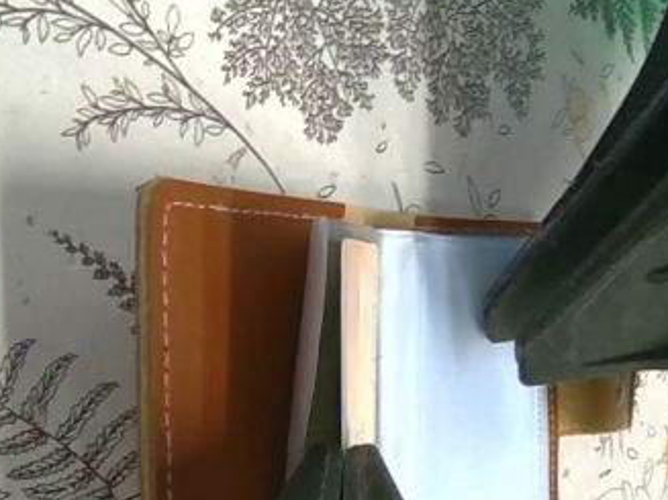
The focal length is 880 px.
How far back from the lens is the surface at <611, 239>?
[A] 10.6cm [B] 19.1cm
B
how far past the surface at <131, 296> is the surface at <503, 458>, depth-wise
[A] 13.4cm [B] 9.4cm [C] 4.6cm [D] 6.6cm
D
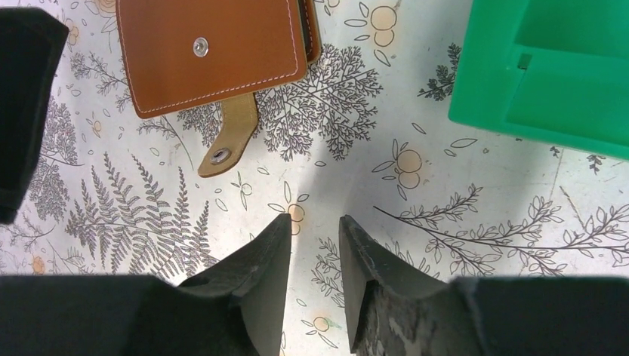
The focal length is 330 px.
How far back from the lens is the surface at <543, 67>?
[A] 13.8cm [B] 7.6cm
B
